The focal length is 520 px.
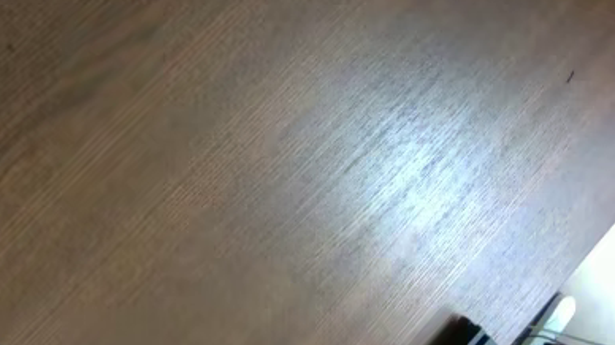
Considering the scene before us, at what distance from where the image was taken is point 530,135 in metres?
0.429

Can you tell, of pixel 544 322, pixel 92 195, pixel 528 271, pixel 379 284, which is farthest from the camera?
pixel 544 322

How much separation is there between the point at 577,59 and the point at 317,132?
0.234m

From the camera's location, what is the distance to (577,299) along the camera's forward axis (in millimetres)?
513

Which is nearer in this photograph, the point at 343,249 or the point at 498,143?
the point at 343,249

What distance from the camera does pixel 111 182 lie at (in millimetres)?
301

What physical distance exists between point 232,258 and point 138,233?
65 millimetres

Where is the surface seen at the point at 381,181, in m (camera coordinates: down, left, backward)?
(0.007, -0.052, -0.379)

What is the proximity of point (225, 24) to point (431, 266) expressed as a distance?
242 millimetres

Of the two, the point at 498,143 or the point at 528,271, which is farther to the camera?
the point at 528,271

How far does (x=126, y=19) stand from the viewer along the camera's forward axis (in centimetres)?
28.9

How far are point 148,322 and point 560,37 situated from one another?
377 millimetres

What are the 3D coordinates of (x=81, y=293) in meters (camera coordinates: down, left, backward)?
(0.075, 0.140, -0.305)

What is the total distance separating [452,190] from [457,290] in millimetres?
85

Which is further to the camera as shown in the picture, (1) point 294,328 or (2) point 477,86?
(2) point 477,86

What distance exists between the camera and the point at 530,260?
1.493 feet

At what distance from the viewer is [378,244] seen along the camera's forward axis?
1.275 ft

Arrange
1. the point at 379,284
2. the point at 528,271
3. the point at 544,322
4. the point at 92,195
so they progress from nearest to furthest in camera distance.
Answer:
the point at 92,195 < the point at 379,284 < the point at 528,271 < the point at 544,322

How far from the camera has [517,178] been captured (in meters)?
0.432

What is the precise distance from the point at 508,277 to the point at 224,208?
25.9 centimetres

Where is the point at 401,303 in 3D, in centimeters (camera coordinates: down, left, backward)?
(10.3, -7.3, -40.8)

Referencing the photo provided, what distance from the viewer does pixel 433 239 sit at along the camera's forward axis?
1.341ft

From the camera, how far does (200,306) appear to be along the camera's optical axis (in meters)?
0.339
